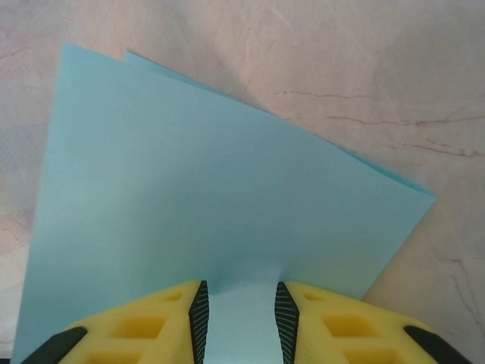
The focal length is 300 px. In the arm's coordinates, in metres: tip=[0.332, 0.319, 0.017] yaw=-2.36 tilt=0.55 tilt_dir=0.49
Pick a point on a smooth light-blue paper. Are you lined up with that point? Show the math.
Smooth light-blue paper: at (228, 190)
Where the gripper would land: (247, 290)
Error right in the picture ≈ -0.005 m
Error up in the picture ≈ 0.033 m
Picture right, in the arm's axes = (cos(yaw), sin(yaw)) = (cos(-2.36), sin(-2.36)) = (-0.710, -0.704)
Picture up, in the arm's axes = (-sin(yaw), cos(yaw)) = (0.704, -0.710)
Move = error right · picture right + error up · picture up = -0.005 · (-0.710, -0.704) + 0.033 · (0.704, -0.710) = (0.027, -0.020) m
Target = tip + move = (0.332, 0.319) + (0.027, -0.020) = (0.359, 0.299) m
Distance to move = √(0.027² + (-0.020)²) = 0.034 m
Lined up (within 0.02 m)? 0.034 ≥ 0.02, so no
